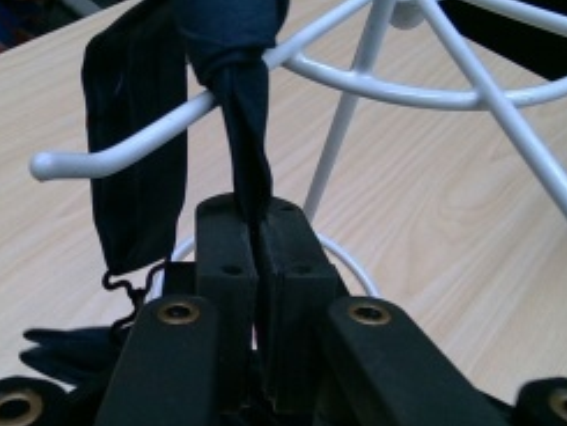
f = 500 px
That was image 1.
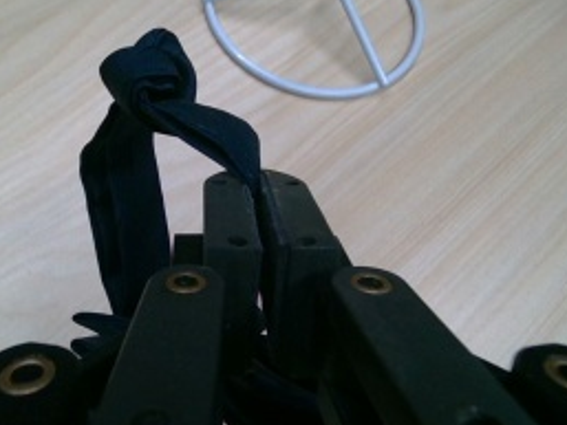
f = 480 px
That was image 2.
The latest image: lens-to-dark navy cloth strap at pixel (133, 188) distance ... 12.6 centimetres
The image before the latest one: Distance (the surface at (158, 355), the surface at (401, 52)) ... 47.3 centimetres
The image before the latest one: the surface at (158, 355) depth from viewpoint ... 6.5 centimetres
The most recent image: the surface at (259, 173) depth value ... 12.5 centimetres
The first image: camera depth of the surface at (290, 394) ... 8.7 centimetres
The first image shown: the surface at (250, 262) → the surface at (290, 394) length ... 2.4 centimetres
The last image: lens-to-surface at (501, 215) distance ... 27.7 centimetres
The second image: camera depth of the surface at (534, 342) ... 25.3 centimetres
